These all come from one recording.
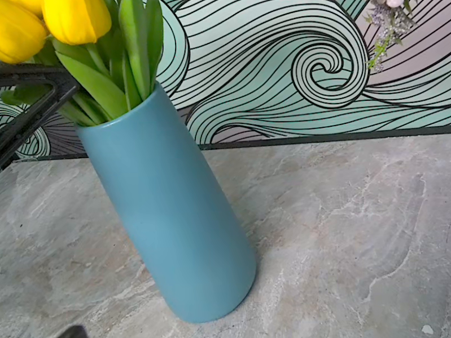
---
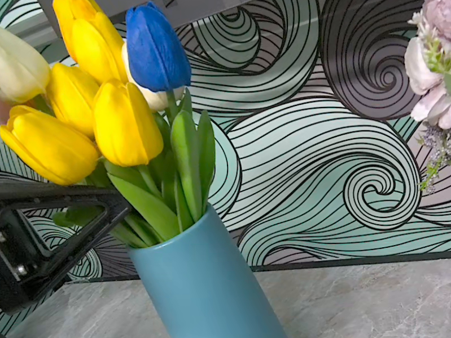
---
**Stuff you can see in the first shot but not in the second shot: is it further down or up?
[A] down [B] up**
[A] down

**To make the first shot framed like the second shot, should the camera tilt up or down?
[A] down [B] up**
[B] up

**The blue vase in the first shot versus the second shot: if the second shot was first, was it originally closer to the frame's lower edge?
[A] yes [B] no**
[A] yes

